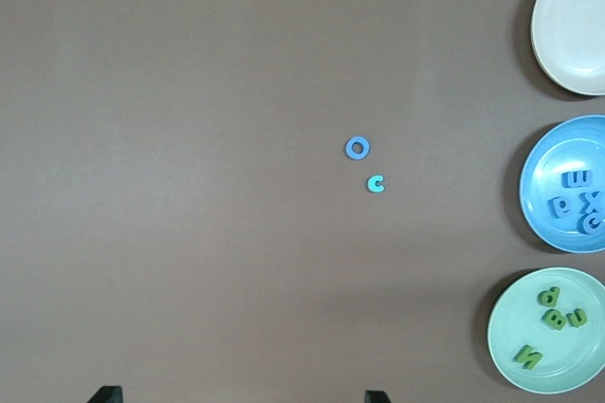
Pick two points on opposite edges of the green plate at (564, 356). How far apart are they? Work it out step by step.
True span: about 19.6 cm
Edge pixels: (546, 269), (546, 392)
Apparent span = 392 - 269 = 123 px
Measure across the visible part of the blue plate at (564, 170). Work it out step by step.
True span: about 18.3 cm
Edge pixels: (562, 124), (562, 250)
Apparent span = 250 - 124 = 126 px
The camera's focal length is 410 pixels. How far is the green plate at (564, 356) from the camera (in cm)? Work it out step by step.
Depth = focal length * true span / apparent span = 410 * 19.6 / 123 = 65.3 cm
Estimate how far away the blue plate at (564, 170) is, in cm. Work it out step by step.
Depth = focal length * true span / apparent span = 410 * 18.3 / 126 = 59.5 cm
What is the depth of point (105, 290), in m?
0.633
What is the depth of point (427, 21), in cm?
58.7
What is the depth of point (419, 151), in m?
0.608
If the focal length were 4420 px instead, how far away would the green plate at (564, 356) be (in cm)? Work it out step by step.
Depth = focal length * true span / apparent span = 4420 * 19.6 / 123 = 704.3 cm
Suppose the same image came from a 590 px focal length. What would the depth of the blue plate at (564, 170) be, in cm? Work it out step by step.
Depth = focal length * true span / apparent span = 590 * 18.3 / 126 = 85.7 cm
